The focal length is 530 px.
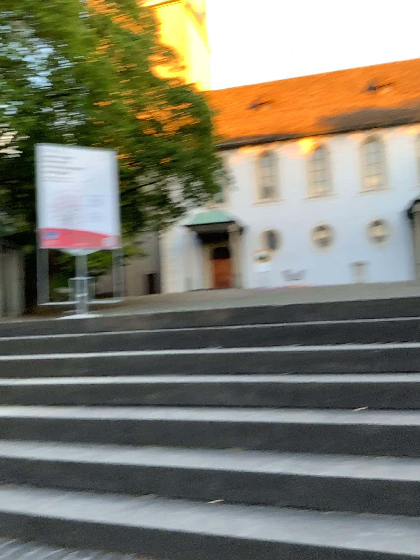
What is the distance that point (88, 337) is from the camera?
14.5 ft

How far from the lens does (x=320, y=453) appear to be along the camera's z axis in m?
2.52

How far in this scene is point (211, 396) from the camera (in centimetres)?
325

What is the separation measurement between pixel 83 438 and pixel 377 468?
5.32 feet

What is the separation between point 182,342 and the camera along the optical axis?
385cm

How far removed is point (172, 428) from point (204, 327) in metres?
1.13

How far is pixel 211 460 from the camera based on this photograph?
2.60m

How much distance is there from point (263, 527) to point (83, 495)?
0.96m

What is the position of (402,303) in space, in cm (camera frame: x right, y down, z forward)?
(138, 17, 383)

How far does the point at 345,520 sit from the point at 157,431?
118 centimetres

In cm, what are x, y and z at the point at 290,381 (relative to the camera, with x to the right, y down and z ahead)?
(47, 59, 308)

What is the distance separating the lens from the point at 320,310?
3.87 m

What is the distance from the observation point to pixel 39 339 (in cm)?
456

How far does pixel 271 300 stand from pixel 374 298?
80 centimetres

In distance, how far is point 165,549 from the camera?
7.21 ft

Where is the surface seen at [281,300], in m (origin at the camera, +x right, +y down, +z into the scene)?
(0.56, 0.16, 4.22)

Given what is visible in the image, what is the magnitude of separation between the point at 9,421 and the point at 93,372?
2.28ft

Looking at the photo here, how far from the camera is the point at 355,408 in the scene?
9.14ft
